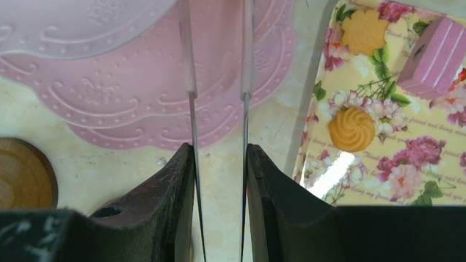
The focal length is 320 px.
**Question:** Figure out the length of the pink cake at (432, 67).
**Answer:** 70 mm.

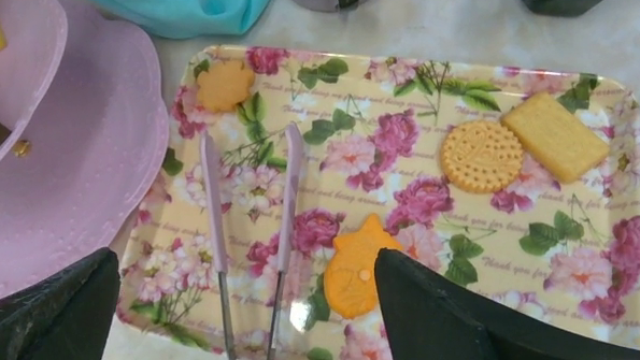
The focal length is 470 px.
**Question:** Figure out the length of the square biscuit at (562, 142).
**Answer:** 56 mm.

